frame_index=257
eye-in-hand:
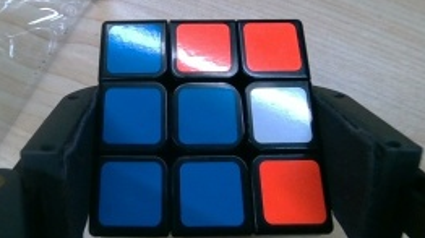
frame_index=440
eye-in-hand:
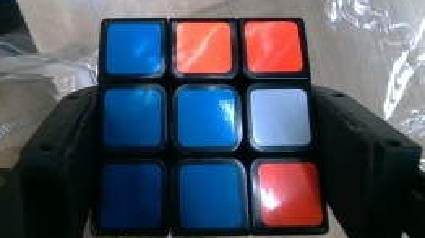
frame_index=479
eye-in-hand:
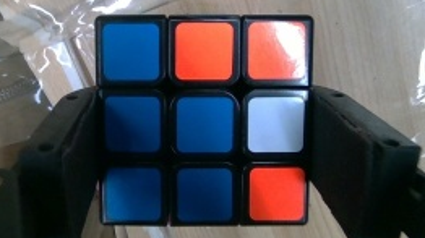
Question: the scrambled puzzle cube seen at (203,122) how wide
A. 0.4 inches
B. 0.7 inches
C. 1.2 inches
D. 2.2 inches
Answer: D

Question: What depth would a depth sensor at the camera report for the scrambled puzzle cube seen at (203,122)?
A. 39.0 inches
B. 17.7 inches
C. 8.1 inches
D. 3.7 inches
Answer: D

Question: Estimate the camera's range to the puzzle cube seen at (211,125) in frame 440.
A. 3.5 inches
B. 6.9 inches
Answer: A

